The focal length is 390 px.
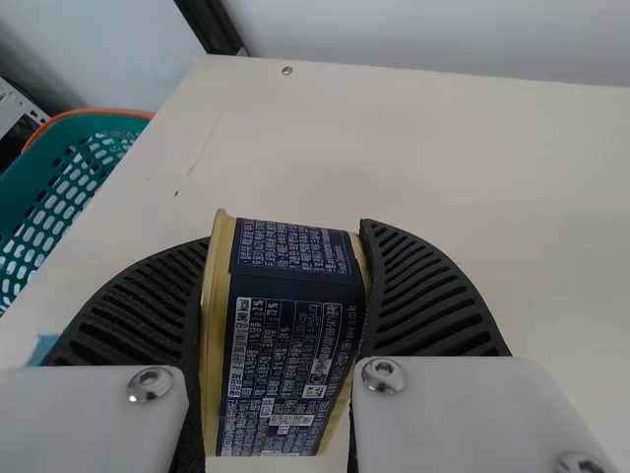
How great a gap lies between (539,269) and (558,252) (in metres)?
0.020

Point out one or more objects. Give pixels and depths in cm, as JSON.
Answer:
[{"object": "can", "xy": [286, 336], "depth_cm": 9.9}]

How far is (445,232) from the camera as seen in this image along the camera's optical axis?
326 mm

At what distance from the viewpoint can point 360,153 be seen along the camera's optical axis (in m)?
0.397

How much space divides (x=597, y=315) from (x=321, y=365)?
0.811 feet

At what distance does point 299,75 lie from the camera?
49.0 cm

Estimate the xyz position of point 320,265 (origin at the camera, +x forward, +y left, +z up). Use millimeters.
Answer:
(105, -1, -8)

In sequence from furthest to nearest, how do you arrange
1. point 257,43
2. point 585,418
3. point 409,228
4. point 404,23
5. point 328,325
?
point 257,43, point 404,23, point 409,228, point 585,418, point 328,325

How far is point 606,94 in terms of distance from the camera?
34.0cm

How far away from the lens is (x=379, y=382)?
0.060 meters

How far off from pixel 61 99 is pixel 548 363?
1301mm

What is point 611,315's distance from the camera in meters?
0.258

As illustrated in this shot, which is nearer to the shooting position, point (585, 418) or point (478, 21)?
point (585, 418)

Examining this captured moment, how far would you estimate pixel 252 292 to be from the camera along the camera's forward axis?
9.5 centimetres

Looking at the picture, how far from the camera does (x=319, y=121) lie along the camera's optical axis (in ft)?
1.439

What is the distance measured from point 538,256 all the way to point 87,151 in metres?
0.779

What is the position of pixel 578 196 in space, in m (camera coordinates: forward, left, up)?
(0.304, -0.208, 0.031)

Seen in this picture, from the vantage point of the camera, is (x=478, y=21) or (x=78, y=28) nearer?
(x=478, y=21)
